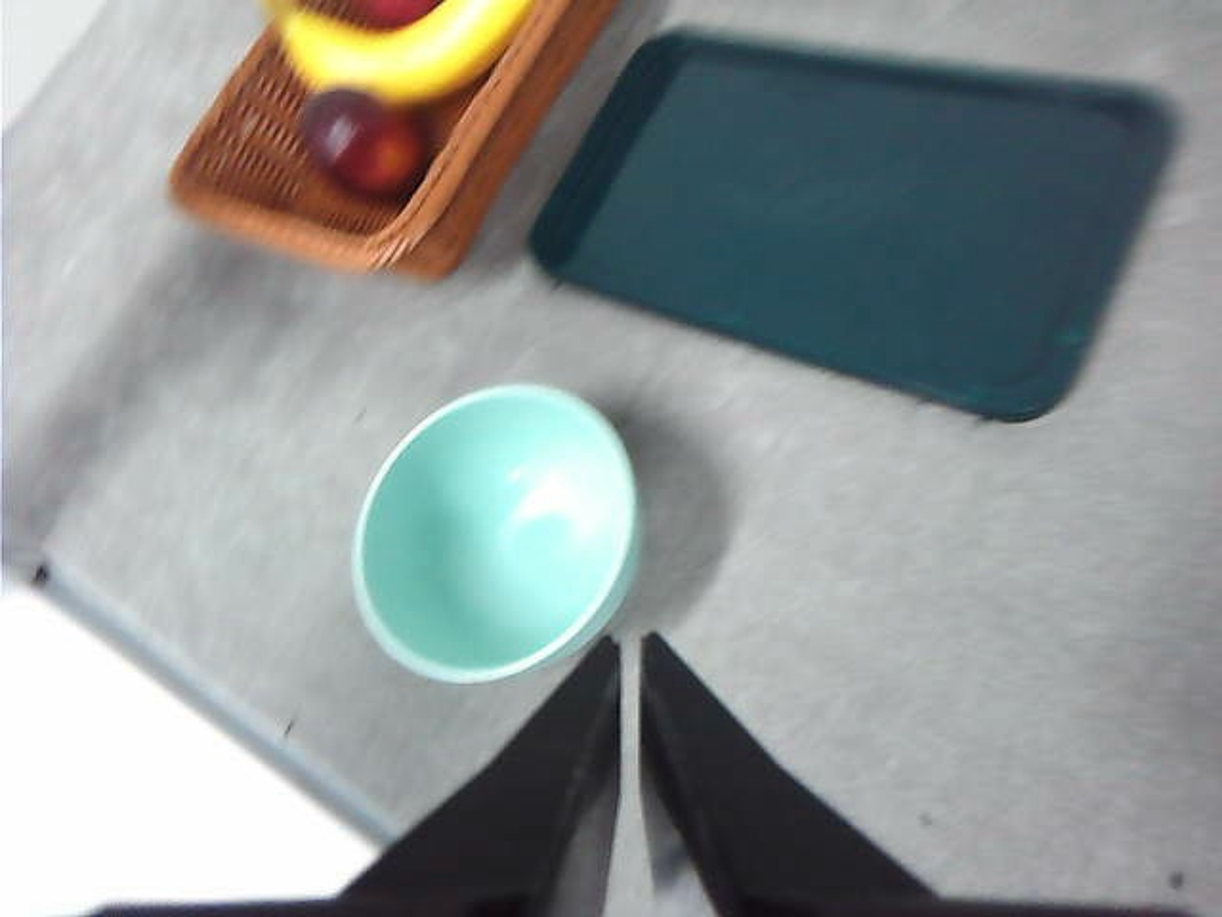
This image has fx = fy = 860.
Measure longest side of the tray. [centimetres] Leave out the unit. Answer: 26.8
How far is the tray located at column 858, row 211 away from the teal bowl located at column 497, row 528 in centimetres? Leave out the unit. Answer: 21.7
